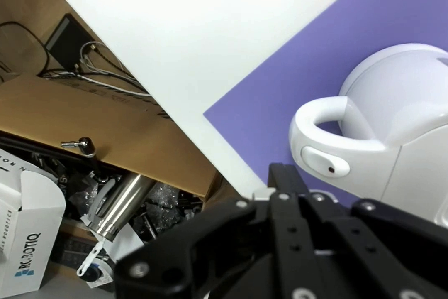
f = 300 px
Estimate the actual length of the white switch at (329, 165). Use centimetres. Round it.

4 cm

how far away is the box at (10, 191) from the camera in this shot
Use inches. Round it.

31 in

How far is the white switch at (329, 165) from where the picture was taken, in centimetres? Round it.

22 cm

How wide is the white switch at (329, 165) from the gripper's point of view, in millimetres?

16 mm

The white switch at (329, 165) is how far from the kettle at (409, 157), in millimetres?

50 mm

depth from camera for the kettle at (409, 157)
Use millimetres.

199 mm

